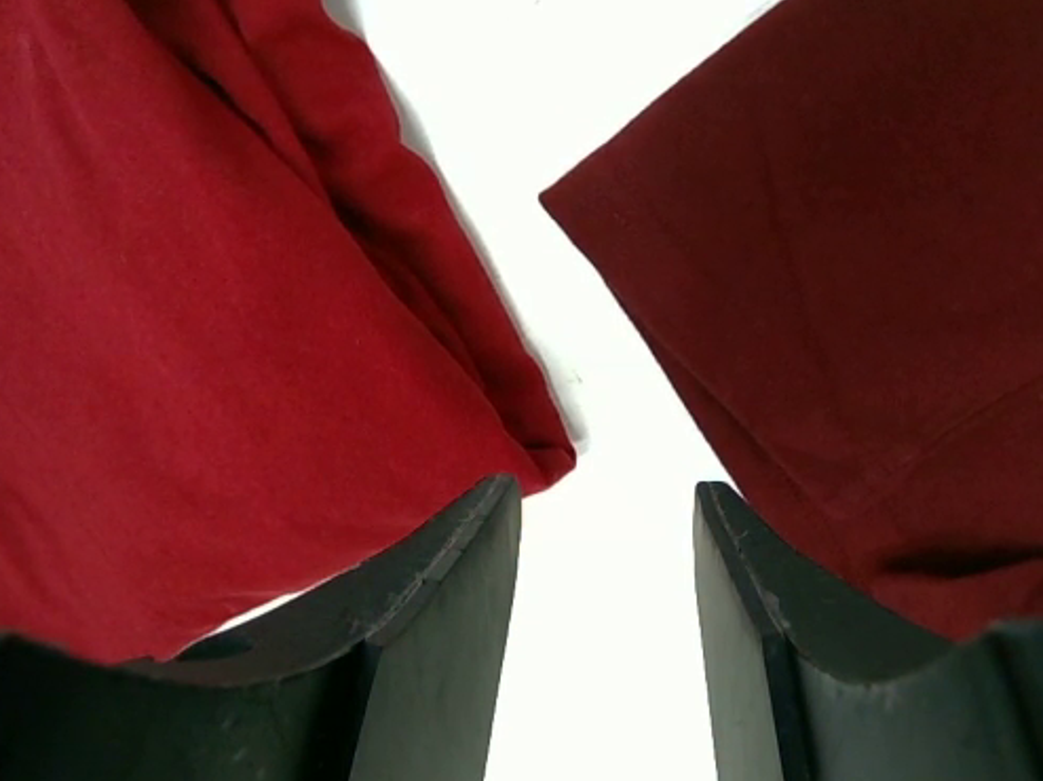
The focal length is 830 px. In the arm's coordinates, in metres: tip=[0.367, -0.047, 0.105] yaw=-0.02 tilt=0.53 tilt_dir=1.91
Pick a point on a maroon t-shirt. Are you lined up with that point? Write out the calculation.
Maroon t-shirt: pixel (961, 245)
Spot straight below the gripper: (675, 355)
Offset right in the picture ~ 0.068 m
Offset up in the picture ~ 0.031 m
Picture right, in the arm's axes = (cos(yaw), sin(yaw)) = (cos(-0.02), sin(-0.02)) = (1.000, -0.020)
Picture up, in the arm's axes = (-sin(yaw), cos(yaw)) = (0.020, 1.000)
Move = offset right * picture right + offset up * picture up = 0.068 * (1.000, -0.020) + 0.031 * (0.020, 1.000) = (0.069, 0.030) m
New position = tip + move = (0.367, -0.047) + (0.069, 0.030) = (0.436, -0.017) m
Distance to move = sqrt(0.069**2 + 0.030**2) = 0.075 m
Lined up (within 0.02 m)? 0.075 >= 0.02, so no
